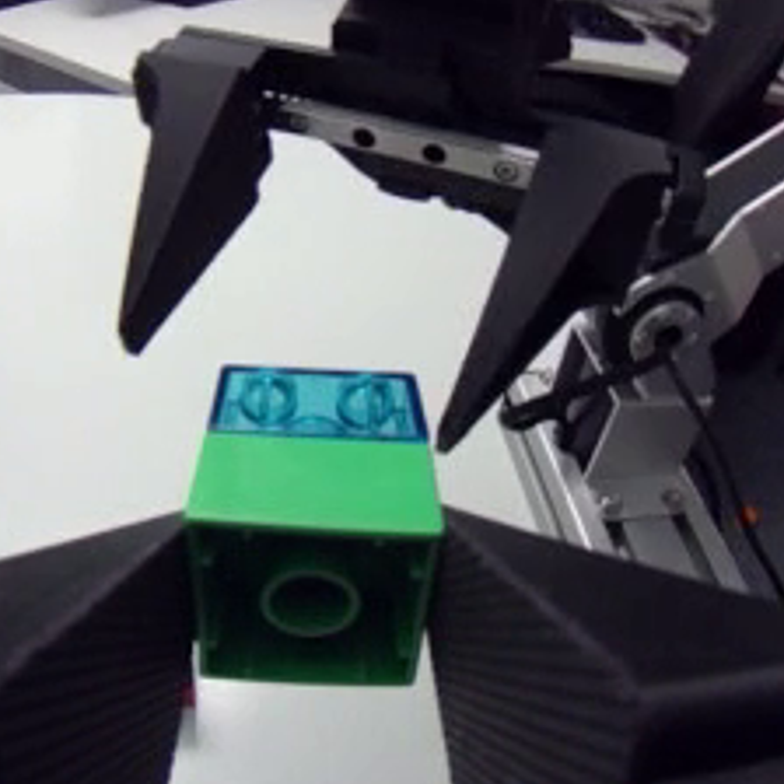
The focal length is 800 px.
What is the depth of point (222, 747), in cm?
29.2
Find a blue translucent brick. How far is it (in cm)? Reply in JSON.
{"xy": [316, 404], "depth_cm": 11.6}
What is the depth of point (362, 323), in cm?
54.4
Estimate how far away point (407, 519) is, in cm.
9.4
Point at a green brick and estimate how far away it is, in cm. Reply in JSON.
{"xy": [316, 558], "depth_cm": 9.8}
